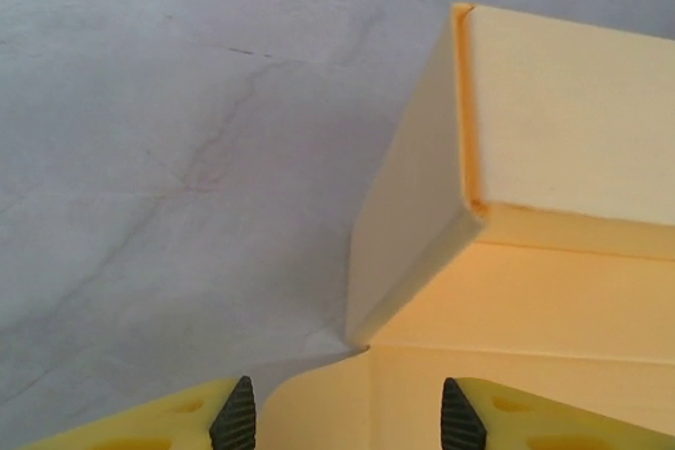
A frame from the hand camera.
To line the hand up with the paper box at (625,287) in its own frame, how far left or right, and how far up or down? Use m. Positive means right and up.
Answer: [0.100, -0.033]
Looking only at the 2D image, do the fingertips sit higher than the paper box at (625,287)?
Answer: no
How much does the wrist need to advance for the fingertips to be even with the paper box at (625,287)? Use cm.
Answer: 8.5
